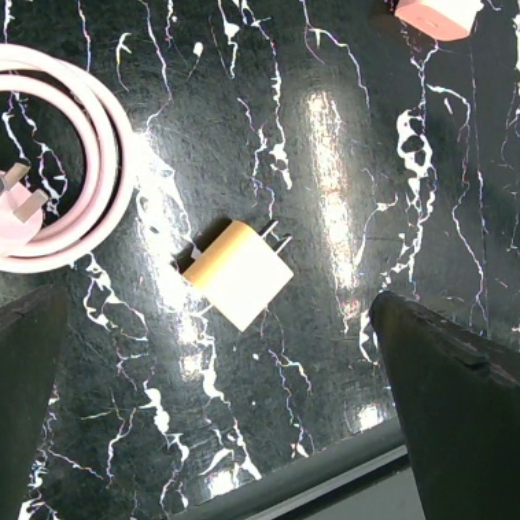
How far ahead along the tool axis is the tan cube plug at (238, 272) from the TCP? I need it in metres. 0.082
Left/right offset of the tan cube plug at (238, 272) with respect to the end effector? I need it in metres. right 0.006
